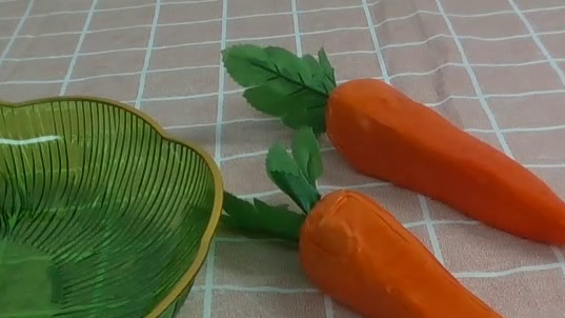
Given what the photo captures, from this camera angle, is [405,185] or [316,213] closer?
[316,213]

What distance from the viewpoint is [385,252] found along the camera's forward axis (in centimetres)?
35.5

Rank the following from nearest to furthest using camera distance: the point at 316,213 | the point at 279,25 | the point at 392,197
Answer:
the point at 316,213 < the point at 392,197 < the point at 279,25

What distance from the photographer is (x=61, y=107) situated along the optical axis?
47.3cm

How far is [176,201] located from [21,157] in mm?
99

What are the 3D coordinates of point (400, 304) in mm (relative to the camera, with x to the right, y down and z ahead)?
(43, 53, 343)

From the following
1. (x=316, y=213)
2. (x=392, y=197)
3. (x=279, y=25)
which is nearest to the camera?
(x=316, y=213)

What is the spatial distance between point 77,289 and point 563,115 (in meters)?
0.271

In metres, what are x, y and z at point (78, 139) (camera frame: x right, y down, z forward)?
(-0.099, -0.009, 0.466)

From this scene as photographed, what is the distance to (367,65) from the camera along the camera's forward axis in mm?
589

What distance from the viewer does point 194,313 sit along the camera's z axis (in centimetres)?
38.5

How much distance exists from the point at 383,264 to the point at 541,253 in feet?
0.292

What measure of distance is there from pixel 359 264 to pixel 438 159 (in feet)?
0.311

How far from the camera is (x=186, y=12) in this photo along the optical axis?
0.693m

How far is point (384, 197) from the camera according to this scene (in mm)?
453

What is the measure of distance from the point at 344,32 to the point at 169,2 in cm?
14.8

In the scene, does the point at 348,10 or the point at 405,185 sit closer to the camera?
the point at 405,185

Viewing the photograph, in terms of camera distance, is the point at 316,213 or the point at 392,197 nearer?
the point at 316,213

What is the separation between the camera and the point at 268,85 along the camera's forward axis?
0.492 meters

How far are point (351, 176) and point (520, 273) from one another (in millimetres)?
109

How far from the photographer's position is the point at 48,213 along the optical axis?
1.492 ft

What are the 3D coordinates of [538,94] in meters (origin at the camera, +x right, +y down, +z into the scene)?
(0.141, -0.035, 0.535)

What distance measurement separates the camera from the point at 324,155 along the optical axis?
1.614 ft
